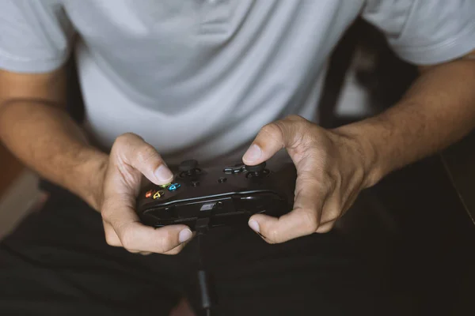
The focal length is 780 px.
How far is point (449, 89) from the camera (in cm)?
89.7
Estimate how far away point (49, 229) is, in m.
0.913
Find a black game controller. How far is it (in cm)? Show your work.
Location: (218, 194)
Opposite edges: (137, 205), (294, 185)
Size in the image = sqrt((294 - 137)**2 + (205 - 185)**2) = 158 px
True size ~ 14.5 cm
Distance = focal length * true size / size in the image = 780 * 14.5 / 158 = 71.6 cm
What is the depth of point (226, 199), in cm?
70.4
